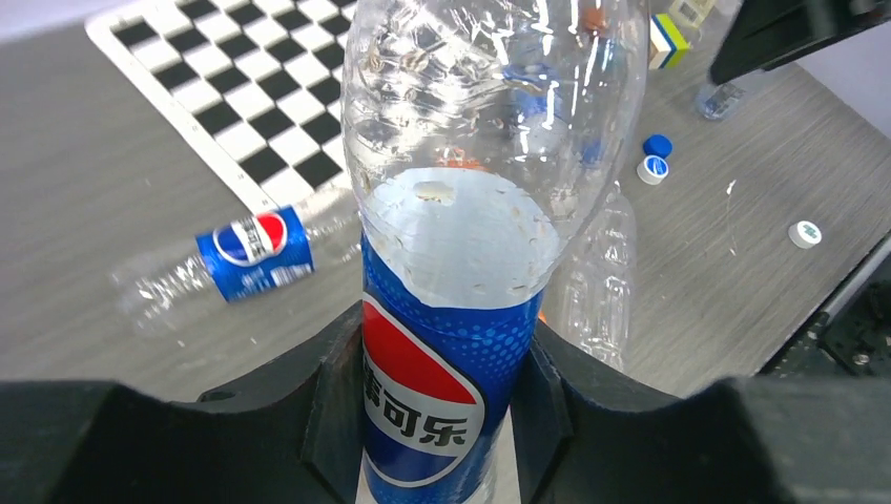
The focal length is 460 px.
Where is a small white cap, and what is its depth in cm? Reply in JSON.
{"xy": [806, 235], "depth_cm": 50.1}
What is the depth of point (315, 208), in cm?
42.2
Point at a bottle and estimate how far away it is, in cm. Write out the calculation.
Pixel: (178, 282)
Opposite edges: (226, 226), (251, 295)
Size in the image = sqrt((251 - 226)**2 + (295 - 226)**2) = 73 px
True size ~ 5.8 cm
Distance from the camera = focal length * true size / size in the image = 460 * 5.8 / 73 = 36.5 cm
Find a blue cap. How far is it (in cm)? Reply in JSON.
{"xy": [657, 146], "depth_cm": 52.2}
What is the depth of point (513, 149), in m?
0.07
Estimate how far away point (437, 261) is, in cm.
7.8
